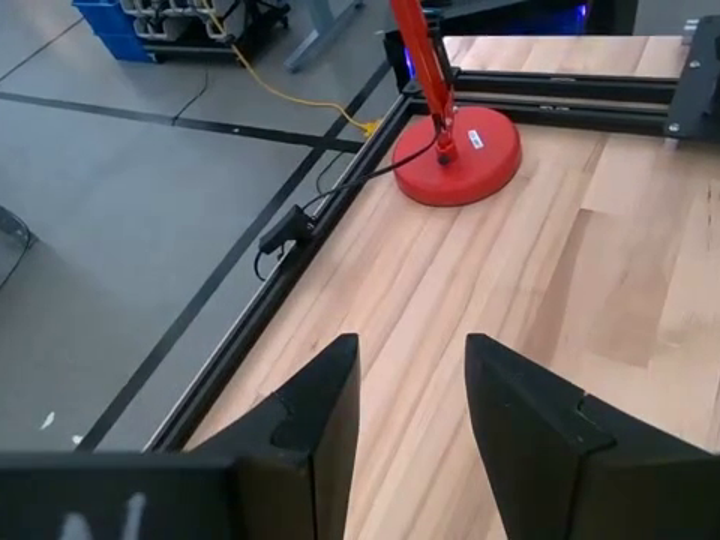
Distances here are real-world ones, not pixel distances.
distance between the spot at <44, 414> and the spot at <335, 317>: 1708 millimetres.
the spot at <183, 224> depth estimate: 2149 millimetres.
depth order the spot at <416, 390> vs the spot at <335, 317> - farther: The spot at <335, 317>.
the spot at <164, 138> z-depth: 2668 millimetres.
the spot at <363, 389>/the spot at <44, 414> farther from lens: The spot at <44, 414>.
